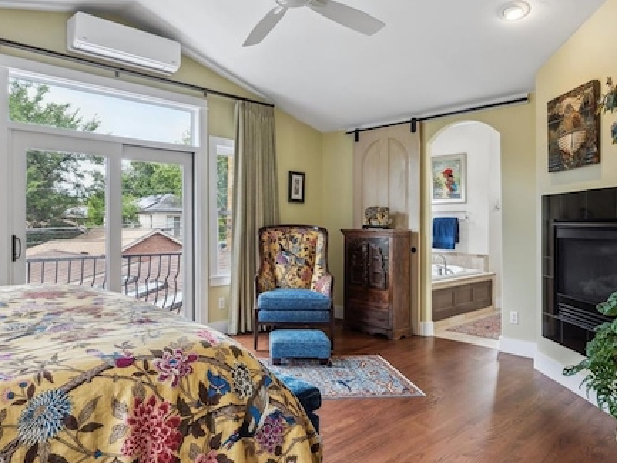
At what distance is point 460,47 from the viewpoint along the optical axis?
328cm

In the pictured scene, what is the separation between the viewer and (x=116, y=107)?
368cm

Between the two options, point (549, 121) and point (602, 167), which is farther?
point (549, 121)

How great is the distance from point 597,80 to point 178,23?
9.99 ft

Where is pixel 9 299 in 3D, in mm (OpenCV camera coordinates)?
(-1276, 291, 1749)

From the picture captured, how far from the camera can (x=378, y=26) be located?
2.22 metres

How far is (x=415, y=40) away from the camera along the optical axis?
327cm

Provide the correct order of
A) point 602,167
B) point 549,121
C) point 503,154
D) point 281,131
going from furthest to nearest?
point 281,131 > point 503,154 > point 549,121 > point 602,167

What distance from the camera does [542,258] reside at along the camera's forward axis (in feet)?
11.4

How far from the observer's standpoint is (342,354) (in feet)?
12.5

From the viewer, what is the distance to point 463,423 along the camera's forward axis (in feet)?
8.29

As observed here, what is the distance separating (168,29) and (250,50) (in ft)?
2.38

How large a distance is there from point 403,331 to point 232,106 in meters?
2.89

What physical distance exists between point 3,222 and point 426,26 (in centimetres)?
337

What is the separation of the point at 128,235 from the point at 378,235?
7.92 feet

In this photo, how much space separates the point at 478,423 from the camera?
8.30ft

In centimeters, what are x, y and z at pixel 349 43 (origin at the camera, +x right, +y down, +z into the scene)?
(32, -150, 341)

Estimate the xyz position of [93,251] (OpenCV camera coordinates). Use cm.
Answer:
(-182, 17, 351)

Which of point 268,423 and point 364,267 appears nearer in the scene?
point 268,423

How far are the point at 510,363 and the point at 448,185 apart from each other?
3672 mm

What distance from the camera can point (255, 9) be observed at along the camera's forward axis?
308 centimetres

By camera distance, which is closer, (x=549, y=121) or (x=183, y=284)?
(x=549, y=121)

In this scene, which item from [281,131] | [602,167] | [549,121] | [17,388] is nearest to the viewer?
[17,388]
